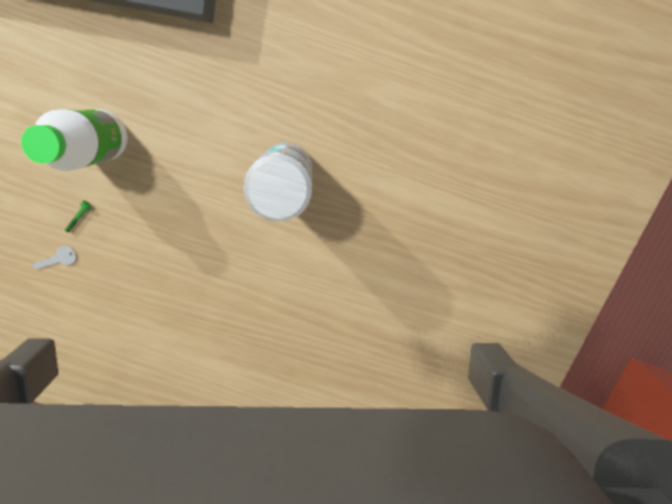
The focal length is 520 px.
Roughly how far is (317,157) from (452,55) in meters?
0.160

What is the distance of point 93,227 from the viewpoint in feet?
1.745

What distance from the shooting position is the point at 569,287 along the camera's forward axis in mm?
572

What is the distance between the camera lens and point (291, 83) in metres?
0.502

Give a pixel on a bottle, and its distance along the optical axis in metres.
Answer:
(74,139), 0.409 metres

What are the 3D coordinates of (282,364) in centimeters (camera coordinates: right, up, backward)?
(-6.2, -12.8, -58.4)

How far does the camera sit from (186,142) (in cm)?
51.2

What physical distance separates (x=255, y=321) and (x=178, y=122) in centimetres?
22.7

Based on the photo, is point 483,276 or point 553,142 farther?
point 483,276

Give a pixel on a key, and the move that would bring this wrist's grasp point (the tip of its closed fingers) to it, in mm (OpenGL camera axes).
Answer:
(59, 256), offset (-279, 23, -401)

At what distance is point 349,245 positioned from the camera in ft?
1.802

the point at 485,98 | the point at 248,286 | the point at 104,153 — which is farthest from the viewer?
the point at 248,286

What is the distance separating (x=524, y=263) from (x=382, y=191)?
0.170 meters

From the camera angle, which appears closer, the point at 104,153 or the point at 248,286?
the point at 104,153

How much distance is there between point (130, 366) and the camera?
1.895 ft

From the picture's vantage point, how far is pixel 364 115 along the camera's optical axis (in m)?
0.514

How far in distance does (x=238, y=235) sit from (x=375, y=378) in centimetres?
22.5

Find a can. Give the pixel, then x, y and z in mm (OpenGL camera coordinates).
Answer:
(279,182), at (-44, 53, -394)

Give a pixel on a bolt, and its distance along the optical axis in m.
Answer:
(79, 214), 0.519 m

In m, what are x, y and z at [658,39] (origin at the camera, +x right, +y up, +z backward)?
(0.299, 0.198, -0.508)

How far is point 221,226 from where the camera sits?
1.764ft
